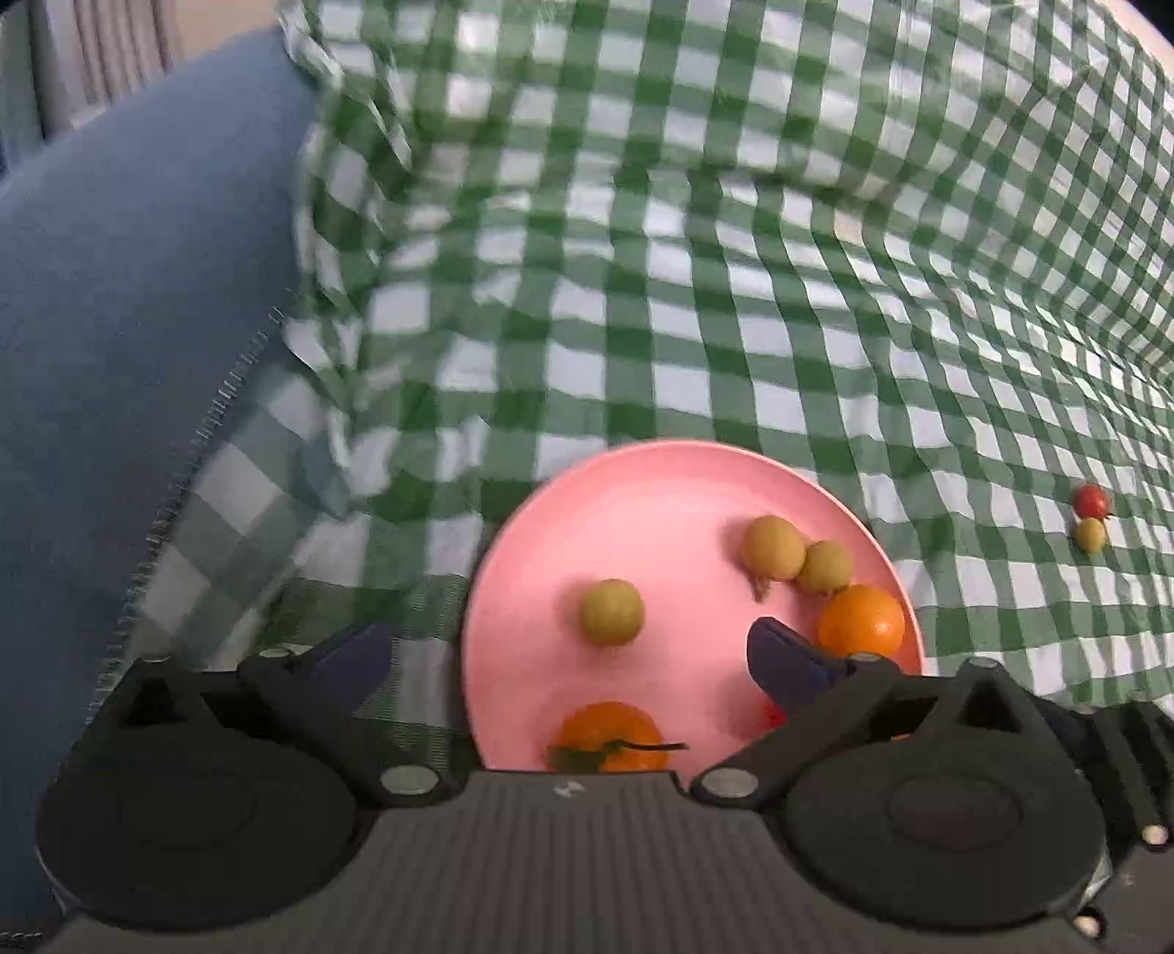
The camera sees the pink plate at a depth of 0.25 m.
The green checked cloth lies at roughly 0.42 m from the camera.
The small yellow fruit at <609, 607> appears at a camera distance of 0.20 m.
